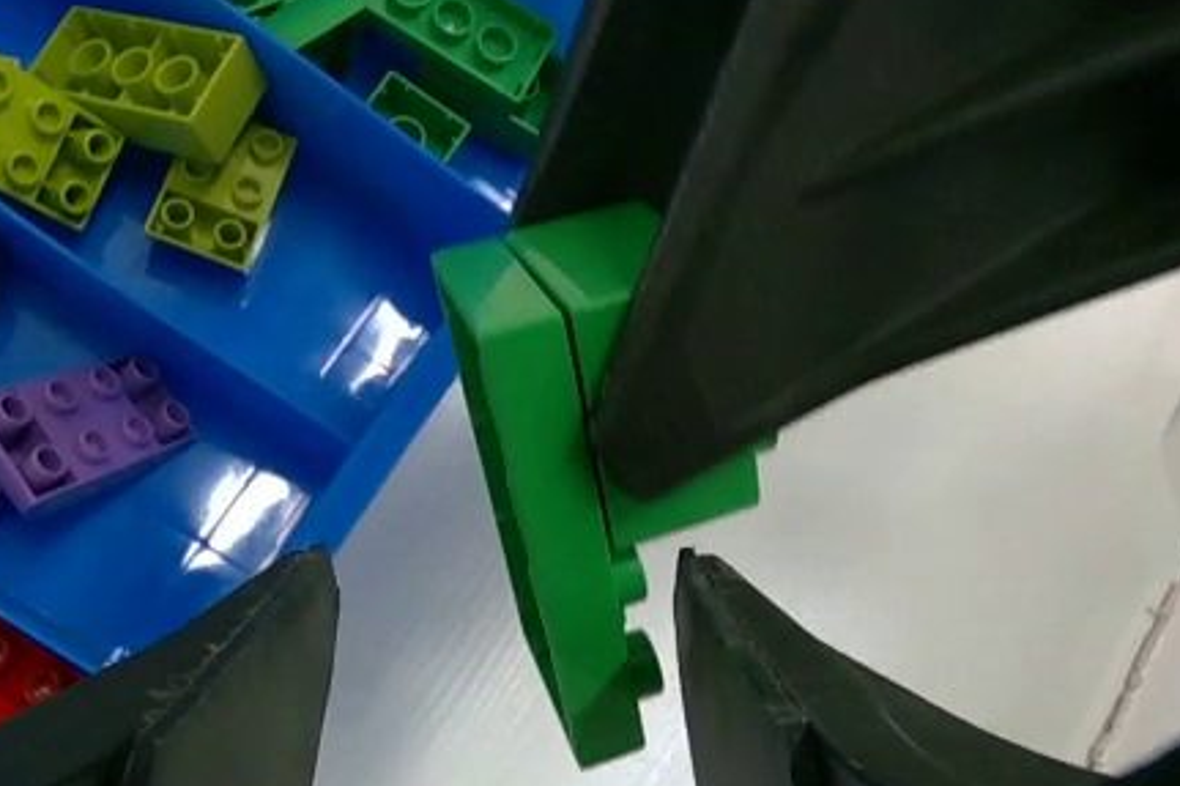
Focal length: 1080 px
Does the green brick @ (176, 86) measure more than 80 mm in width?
no
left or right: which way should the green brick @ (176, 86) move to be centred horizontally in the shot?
right
